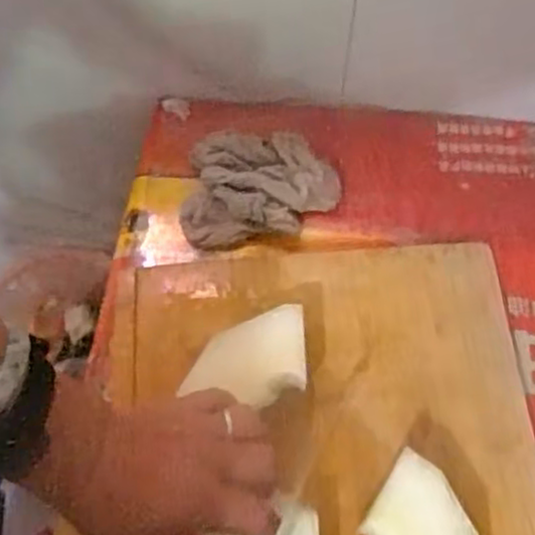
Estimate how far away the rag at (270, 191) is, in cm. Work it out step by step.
Edge pixels: (186, 196), (342, 196)
Actual size ~ 13.1 cm
Size in the image = 342 - 186 = 156 px
Focal length ~ 710 px
Depth = focal length * actual size / size in the image = 710 * 13.1 / 156 = 59.6 cm
